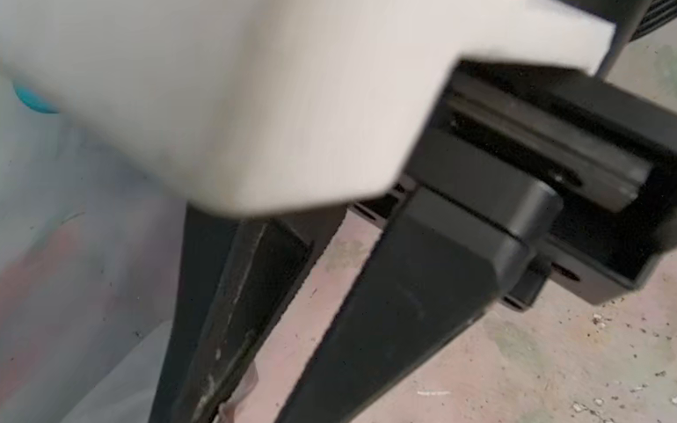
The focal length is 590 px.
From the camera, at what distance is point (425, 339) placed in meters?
0.112

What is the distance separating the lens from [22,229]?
393 millimetres

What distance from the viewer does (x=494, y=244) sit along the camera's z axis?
106mm

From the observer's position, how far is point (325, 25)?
44 mm

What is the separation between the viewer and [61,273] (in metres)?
0.374

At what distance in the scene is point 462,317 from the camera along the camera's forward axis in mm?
109

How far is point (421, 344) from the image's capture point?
0.368 ft
